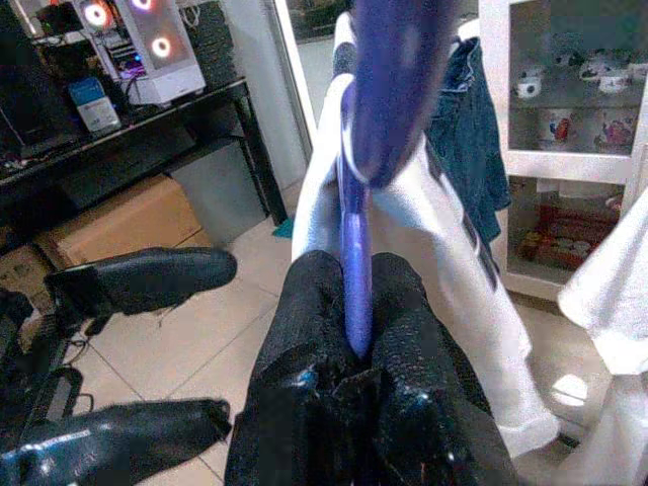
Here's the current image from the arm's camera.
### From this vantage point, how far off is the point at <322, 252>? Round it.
0.10 meters

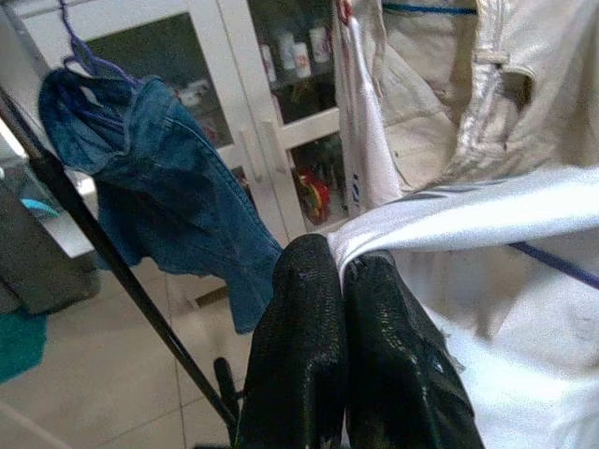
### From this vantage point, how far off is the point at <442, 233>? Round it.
0.09 meters

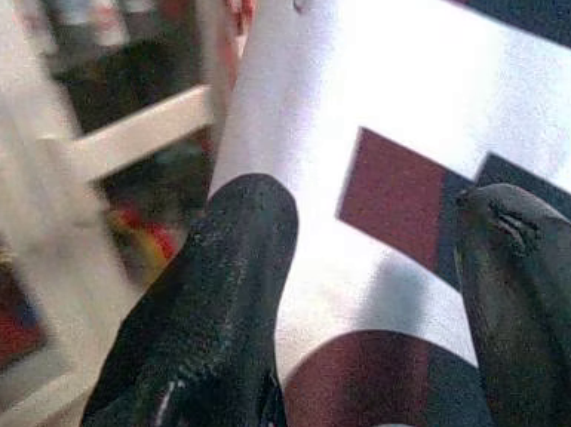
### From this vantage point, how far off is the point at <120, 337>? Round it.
0.07 meters

